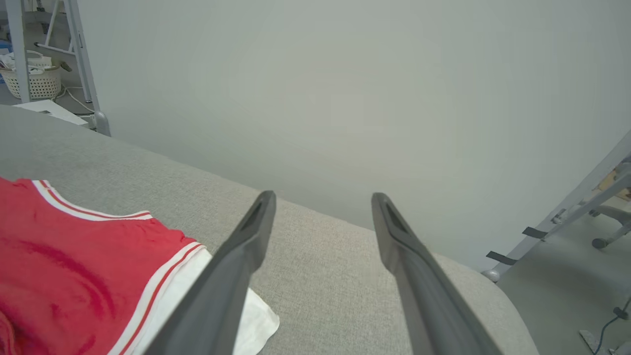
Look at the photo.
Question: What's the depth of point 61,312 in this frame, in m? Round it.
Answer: Close to 0.20 metres.

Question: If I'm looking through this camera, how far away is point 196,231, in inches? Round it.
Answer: 12 inches.

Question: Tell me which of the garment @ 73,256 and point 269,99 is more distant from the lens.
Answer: Point 269,99 is the more distant one.

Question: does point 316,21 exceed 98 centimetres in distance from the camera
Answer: Nope

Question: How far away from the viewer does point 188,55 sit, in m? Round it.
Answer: Its depth is about 0.54 metres.

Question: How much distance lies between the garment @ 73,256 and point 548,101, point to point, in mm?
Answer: roughly 698 millimetres

